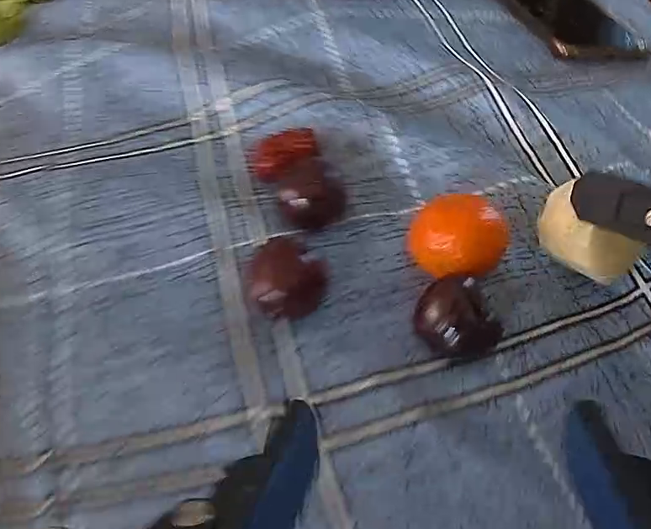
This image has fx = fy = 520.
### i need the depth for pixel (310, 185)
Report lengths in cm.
It's roughly 19.9 cm from the lens.

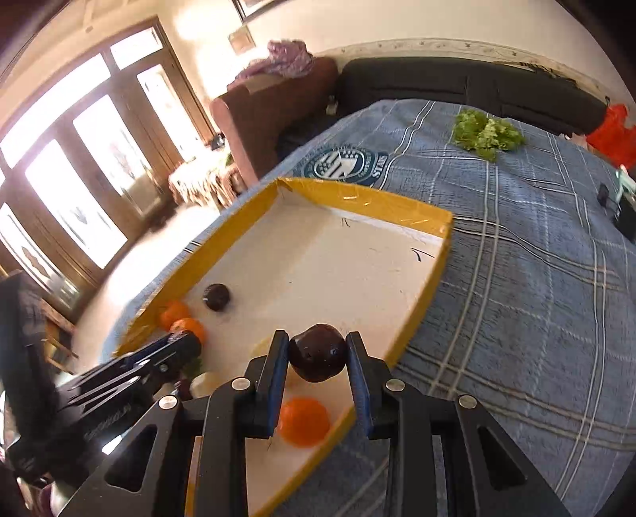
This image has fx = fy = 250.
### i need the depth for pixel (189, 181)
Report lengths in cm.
It's roughly 186.2 cm from the lens.

